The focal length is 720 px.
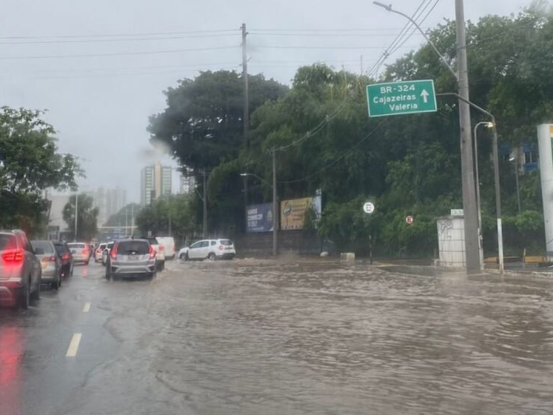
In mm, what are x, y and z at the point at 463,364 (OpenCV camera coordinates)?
(2461, 2067, 9418)

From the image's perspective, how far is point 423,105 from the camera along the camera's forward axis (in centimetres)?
2661

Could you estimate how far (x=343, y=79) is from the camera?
5845 cm

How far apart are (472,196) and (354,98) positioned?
81.3 ft

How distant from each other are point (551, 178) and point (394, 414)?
2544cm

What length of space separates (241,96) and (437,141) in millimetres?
27659

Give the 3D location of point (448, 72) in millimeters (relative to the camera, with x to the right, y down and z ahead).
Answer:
(10386, -8170, 43332)

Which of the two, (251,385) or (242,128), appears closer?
(251,385)

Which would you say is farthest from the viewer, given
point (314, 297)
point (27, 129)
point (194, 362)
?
point (27, 129)

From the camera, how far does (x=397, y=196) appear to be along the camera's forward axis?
158ft

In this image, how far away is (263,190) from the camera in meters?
66.3

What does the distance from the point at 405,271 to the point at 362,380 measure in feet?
78.1

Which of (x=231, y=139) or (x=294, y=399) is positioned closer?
(x=294, y=399)

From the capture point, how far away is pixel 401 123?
48.7 metres

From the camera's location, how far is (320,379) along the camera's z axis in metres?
8.54

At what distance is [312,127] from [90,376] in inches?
1947

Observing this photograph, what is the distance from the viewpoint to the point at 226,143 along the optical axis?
230 feet

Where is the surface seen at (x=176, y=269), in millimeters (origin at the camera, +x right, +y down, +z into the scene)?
(-5026, 3109, 35931)

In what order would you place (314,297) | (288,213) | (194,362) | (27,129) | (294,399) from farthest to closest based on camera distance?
(288,213), (27,129), (314,297), (194,362), (294,399)

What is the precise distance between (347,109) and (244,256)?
700 inches

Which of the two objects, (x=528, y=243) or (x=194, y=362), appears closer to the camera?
(x=194, y=362)

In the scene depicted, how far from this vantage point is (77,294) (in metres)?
20.5

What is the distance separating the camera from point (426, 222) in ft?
140
